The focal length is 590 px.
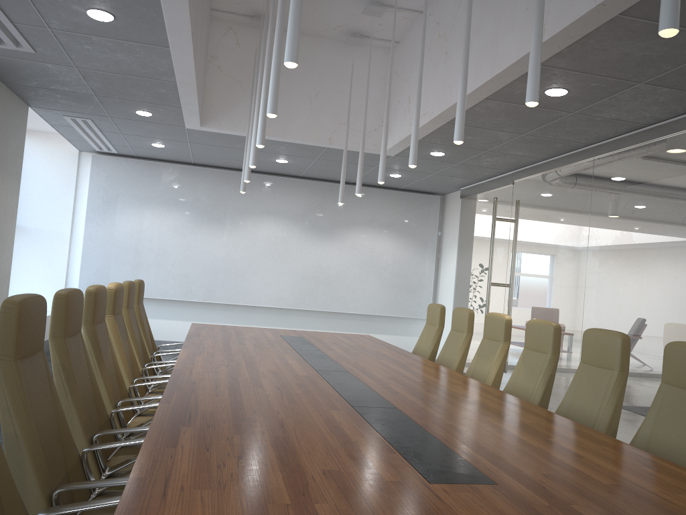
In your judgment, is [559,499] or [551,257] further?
[551,257]

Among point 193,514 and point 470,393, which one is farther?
point 470,393

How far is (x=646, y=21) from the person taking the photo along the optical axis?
13.1 feet

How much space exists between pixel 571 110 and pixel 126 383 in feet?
16.1

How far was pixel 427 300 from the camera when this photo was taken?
11844 millimetres

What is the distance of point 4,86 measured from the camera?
6.88 meters

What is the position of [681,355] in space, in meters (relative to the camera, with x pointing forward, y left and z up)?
(3.37, -1.92, -0.56)

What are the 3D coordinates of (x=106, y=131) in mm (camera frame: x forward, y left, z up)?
(8868, 3525, 1885)

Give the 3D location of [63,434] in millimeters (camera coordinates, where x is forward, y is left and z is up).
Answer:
(2771, 1304, -826)

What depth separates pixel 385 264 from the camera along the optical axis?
1168cm

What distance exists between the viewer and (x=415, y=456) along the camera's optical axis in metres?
2.42

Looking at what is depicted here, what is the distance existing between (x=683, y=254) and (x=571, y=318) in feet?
6.29

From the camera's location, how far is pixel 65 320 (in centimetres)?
319

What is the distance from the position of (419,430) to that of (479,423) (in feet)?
1.48

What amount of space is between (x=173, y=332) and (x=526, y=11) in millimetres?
8460

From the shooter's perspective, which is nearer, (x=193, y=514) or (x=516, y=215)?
(x=193, y=514)

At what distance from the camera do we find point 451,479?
217cm

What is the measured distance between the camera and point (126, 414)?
14.3 feet

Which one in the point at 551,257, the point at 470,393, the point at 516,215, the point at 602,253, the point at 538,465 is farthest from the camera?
the point at 516,215

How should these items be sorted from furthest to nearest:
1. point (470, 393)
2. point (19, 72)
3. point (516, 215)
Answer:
point (516, 215) > point (19, 72) > point (470, 393)

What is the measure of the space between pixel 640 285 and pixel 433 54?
135 inches

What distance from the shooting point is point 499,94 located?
18.8 feet

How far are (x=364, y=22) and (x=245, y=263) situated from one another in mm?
5047
